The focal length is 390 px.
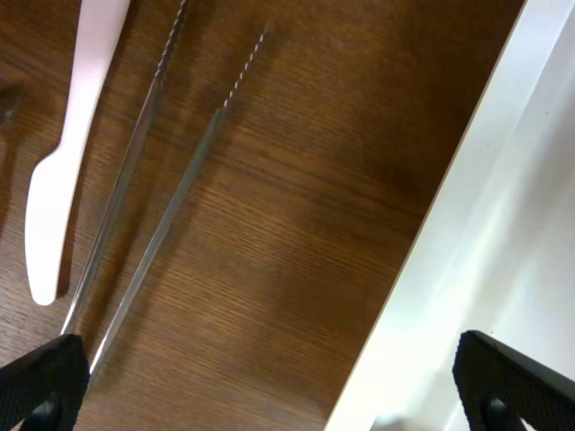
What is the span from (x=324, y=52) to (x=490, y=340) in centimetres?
15.8

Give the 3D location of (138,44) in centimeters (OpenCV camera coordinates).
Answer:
(-7.5, -8.5, 19.1)

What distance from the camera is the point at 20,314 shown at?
0.198 meters

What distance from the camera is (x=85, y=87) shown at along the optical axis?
0.189 m

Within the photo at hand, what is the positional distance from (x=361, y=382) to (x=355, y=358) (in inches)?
2.05

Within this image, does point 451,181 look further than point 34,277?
No

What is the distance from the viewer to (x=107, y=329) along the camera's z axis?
201mm

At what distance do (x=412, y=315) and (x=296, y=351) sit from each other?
75mm

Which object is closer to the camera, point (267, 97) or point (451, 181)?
point (451, 181)

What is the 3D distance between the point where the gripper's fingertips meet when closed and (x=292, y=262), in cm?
10.9

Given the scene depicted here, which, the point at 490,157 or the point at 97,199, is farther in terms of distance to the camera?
the point at 97,199

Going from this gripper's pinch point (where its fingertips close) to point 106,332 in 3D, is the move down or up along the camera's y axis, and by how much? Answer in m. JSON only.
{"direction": "down", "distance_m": 0.028}

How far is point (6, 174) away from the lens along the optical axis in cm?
19.2

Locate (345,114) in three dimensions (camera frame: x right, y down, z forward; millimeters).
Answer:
(29, -52, 199)

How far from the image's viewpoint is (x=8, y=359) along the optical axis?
0.655ft

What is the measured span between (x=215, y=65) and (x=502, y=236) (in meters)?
0.173

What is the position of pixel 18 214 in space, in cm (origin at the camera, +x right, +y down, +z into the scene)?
(-13.9, 0.0, 19.4)

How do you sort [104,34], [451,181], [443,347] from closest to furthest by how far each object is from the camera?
[451,181], [104,34], [443,347]

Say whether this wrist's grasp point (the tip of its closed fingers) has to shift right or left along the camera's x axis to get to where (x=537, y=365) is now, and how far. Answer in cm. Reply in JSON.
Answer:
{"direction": "right", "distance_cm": 5.2}

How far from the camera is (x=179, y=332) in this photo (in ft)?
0.667

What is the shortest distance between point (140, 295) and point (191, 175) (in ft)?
0.223

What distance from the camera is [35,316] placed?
0.199 metres

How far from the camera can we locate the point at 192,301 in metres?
0.202

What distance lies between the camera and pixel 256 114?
19.7 cm

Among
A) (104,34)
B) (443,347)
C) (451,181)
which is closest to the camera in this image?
(451,181)

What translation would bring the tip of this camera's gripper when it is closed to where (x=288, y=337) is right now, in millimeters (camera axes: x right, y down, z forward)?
(4, 31, 111)

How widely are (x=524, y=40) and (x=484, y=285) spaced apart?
0.395 feet
